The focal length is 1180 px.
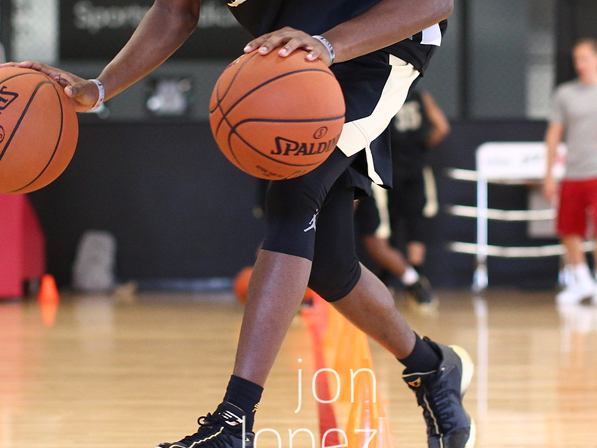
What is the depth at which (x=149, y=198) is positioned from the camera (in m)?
9.01

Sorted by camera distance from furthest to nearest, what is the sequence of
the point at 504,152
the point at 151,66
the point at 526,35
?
the point at 526,35
the point at 504,152
the point at 151,66

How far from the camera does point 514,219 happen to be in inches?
352

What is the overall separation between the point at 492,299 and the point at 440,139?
1157mm

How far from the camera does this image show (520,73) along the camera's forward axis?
17.1 metres

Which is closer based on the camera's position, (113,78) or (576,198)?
(113,78)

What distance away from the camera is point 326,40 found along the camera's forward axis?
208 cm

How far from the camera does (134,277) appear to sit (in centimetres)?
903

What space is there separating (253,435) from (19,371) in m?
2.36

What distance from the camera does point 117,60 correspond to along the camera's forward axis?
2442 mm

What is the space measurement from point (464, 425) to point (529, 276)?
6.50 metres

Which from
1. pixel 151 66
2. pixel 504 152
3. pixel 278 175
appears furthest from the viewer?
pixel 504 152

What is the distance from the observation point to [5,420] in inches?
129

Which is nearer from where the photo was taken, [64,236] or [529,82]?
[64,236]

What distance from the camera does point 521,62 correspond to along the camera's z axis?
1713 centimetres

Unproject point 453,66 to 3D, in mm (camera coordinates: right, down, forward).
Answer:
(2199, -2238, 16647)

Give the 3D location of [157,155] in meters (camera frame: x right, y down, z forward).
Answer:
(-1.07, -0.52, 9.00)

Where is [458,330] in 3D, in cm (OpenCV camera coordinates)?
(80, 53, 594)

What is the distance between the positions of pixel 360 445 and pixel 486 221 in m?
6.35

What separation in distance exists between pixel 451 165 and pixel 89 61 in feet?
18.6

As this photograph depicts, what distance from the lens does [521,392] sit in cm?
383

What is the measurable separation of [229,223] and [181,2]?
650 centimetres

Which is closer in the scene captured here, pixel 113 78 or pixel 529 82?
pixel 113 78
